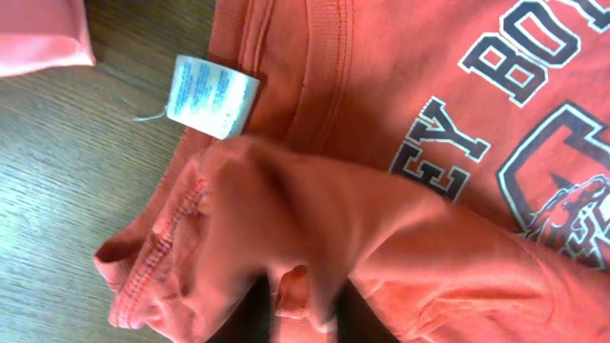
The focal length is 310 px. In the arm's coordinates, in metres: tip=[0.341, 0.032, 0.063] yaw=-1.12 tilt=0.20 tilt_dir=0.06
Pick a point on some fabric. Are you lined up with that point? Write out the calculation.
Fabric: pixel (45, 42)
Spot straight below the gripper: (293, 198)
Error right in the image ~ -0.093 m
Error up in the image ~ 0.073 m
Image right, in the arm's axes = (cos(yaw), sin(yaw)) = (cos(-1.12), sin(-1.12)) = (0.436, -0.900)
Image up, in the arm's axes = (-sin(yaw), cos(yaw)) = (0.900, 0.436)
Move = error right * image right + error up * image up = -0.093 * (0.436, -0.900) + 0.073 * (0.900, 0.436) = (0.025, 0.116) m
New position = tip + move = (0.341, 0.032) + (0.025, 0.116) = (0.366, 0.148) m
Distance to move = sqrt(0.025**2 + 0.116**2) = 0.119 m
Lined up (within 0.02 m)? 0.119 >= 0.02, so no
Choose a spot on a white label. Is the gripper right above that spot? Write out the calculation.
White label: pixel (213, 94)
Spot straight below the gripper: (293, 198)
Error right in the image ~ -0.038 m
Error up in the image ~ 0.054 m
Image right, in the arm's axes = (cos(yaw), sin(yaw)) = (cos(-1.12), sin(-1.12)) = (0.436, -0.900)
Image up, in the arm's axes = (-sin(yaw), cos(yaw)) = (0.900, 0.436)
Move = error right * image right + error up * image up = -0.038 * (0.436, -0.900) + 0.054 * (0.900, 0.436) = (0.032, 0.058) m
New position = tip + move = (0.341, 0.032) + (0.032, 0.058) = (0.373, 0.090) m
Distance to move = sqrt(0.032**2 + 0.058**2) = 0.066 m
Lined up (within 0.02 m)? 0.066 >= 0.02, so no
